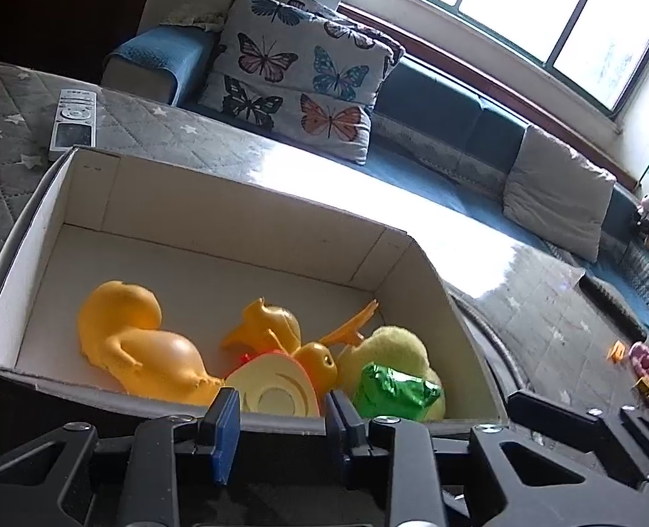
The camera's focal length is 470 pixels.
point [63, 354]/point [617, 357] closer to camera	point [63, 354]
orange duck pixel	[136, 342]
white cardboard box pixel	[217, 204]
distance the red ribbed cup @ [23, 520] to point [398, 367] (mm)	No red ribbed cup in this image
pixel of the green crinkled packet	[390, 388]
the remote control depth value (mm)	411
